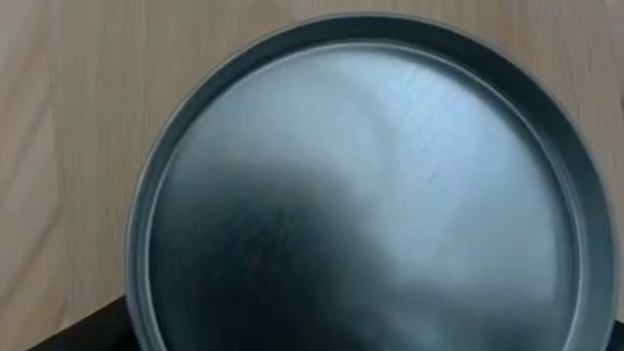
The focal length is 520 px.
### How much distance separates the camera from the spot at (270, 185)?
A. 8.1 cm
B. 15.9 cm
A

### How much distance separates the camera from the can at (371, 248)?
A. 7.8 cm
B. 12.1 cm
A

### How much distance separates the camera from the spot at (316, 212)?
A. 1.8 cm
B. 8.0 cm
C. 3.8 cm
B

### How much distance separates the camera from the spot at (584, 241)?
A. 7.6 cm
B. 3.8 cm
C. 1.0 cm
D. 2.0 cm
A

### How much distance separates the camera from the spot at (410, 166)?
A. 4.7 cm
B. 14.3 cm
C. 24.9 cm
D. 8.2 cm
D

### How much distance separates the camera from the spot at (316, 85)?
A. 8.5 cm
B. 12.2 cm
A

### Give me the depth of the spot at (454, 260).
A. 4.1 cm
B. 7.7 cm
B

### Work out how far the spot at (280, 56) is from the camera's viewpoint.
A. 8.6 cm
B. 5.1 cm
C. 3.0 cm
D. 14.6 cm
A

